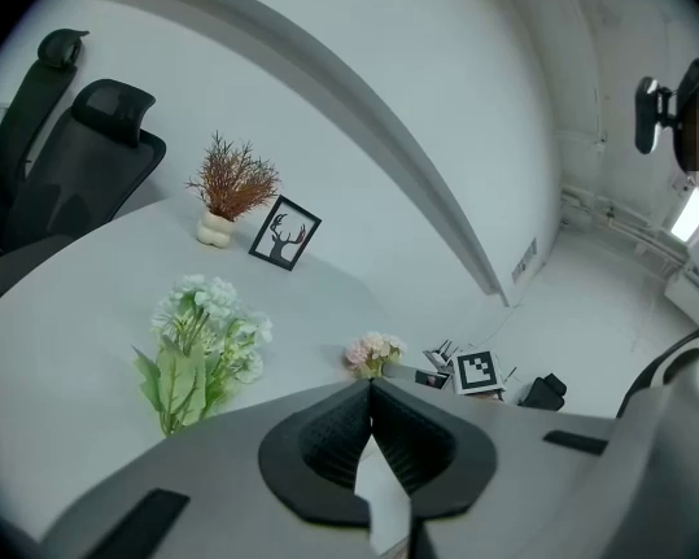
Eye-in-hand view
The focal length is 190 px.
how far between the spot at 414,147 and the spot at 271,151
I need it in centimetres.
62.8
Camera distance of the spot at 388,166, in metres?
0.909
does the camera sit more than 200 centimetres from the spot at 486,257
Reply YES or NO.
NO.
